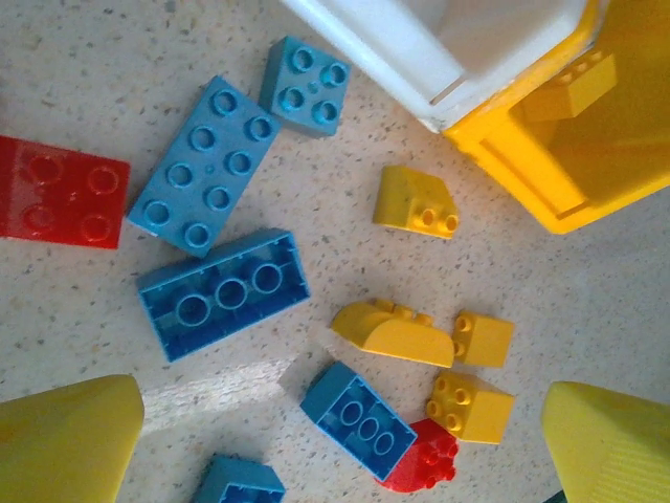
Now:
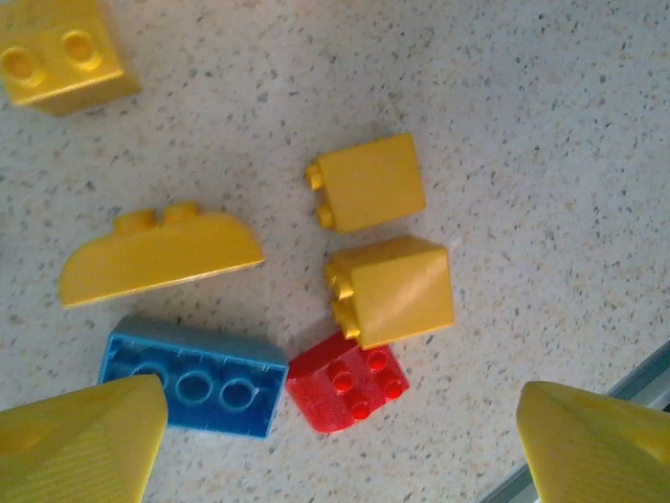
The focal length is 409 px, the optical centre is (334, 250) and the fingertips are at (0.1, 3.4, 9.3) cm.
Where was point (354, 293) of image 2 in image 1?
[470, 404]
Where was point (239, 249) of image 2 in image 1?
[446, 355]
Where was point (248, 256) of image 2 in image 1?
[445, 361]
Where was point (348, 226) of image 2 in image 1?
[470, 361]
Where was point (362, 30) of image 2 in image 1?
[508, 256]
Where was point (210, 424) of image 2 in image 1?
[364, 458]
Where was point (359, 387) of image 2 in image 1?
[438, 464]
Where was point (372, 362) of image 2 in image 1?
[450, 450]
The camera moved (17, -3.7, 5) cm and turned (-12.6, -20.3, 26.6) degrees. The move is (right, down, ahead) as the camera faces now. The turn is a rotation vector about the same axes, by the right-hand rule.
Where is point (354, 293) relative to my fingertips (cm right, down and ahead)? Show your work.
Match in image 1: (470, 404)
Lens distortion: small
Corrected for the turn = (470, 404) rotated by (12.6, 20.3, -26.6) degrees = (695, 206)
Parallax in x = 695 - 354 = 341 px
Pixels from centre = 695 - 334 = 361 px
Depth = (focal length * move right - pixels from centre * move ahead) / parallax = (409 * 17 - 361 * 5) / 341 = (6953 - 1805) / 341 = 5148 / 341 = 15.1 cm
Right of the camera = (x - centre x) * depth / focal length = (354 - 334) * 15.1 / 409 = 0.7 cm
Down from the camera = (y - centre y) * depth / focal length = (293 - 250) * 15.1 / 409 = 1.6 cm
From the fingertips = (right, down, depth) - fingertips = (0.7, 1.6, 15.1) - (0.1, 3.4, 9.3) = (0.6, -1.8, 5.8) cm
Between the fingers? no
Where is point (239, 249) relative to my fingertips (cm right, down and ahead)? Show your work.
Match in image 1: (446, 355)
Lens distortion: small
Corrected for the turn = (446, 355) rotated by (12.6, 20.3, -26.6) degrees = (640, 167)
Parallax in x = 640 - 239 = 401 px
Pixels from centre = 640 - 334 = 306 px
Depth = (focal length * move right - pixels from centre * move ahead) / parallax = (409 * 17 - 306 * 5) / 401 = (6953 - 1530) / 401 = 5423 / 401 = 13.5 cm
Right of the camera = (x - centre x) * depth / focal length = (239 - 334) * 13.5 / 409 = -3.1 cm
Down from the camera = (y - centre y) * depth / focal length = (249 - 250) * 13.5 / 409 = 0.0 cm
From the fingertips = (right, down, depth) - fingertips = (-3.1, 0.0, 13.5) - (0.1, 3.4, 9.3) = (-3.2, -3.4, 4.2) cm
Between the fingers? no
